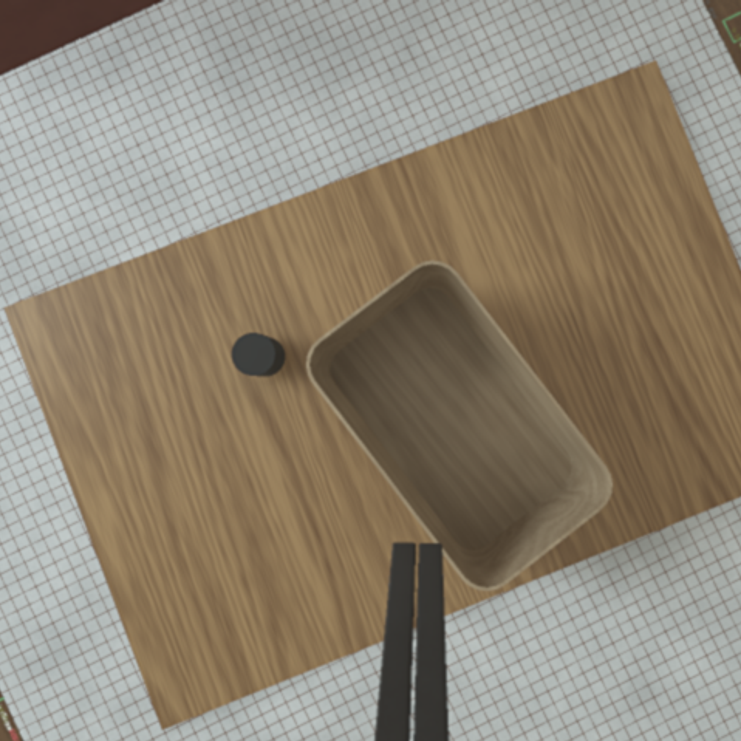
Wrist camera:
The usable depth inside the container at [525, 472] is 6.9 centimetres.
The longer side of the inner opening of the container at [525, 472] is 15.0 centimetres.
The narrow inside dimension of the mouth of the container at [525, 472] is 8.8 centimetres.
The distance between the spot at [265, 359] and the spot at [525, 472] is 17.0 centimetres.
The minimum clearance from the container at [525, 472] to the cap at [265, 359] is 2.7 centimetres.
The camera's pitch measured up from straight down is 5°.
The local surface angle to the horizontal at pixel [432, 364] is 0°.
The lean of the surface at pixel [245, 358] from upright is 90°.
